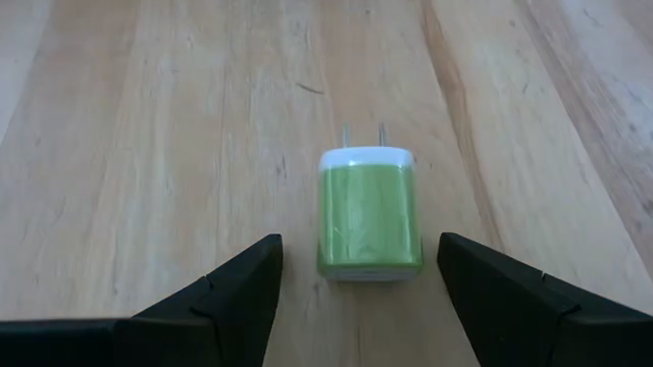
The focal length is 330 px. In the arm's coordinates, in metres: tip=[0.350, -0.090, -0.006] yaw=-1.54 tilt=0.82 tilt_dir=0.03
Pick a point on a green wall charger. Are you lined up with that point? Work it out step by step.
Green wall charger: at (368, 212)
Going straight down, the gripper lands at: (359, 244)
Error right in the image: about 0.000 m
Error up in the image: about 0.000 m
Image right, in the arm's axes = (cos(yaw), sin(yaw)) = (cos(-1.54), sin(-1.54)) = (0.031, -1.000)
Image up, in the arm's axes = (-sin(yaw), cos(yaw)) = (1.000, 0.031)
Move = error right * image right + error up * image up = 0.000 * (0.031, -1.000) + 0.000 * (1.000, 0.031) = (0.000, 0.000) m
Target = tip + move = (0.350, -0.090) + (0.000, 0.000) = (0.350, -0.090) m
Length of the move = sqrt(0.000^2 + 0.000^2) = 0.000 m
Lined up (within 0.02 m)? 0.000 < 0.02, so yes
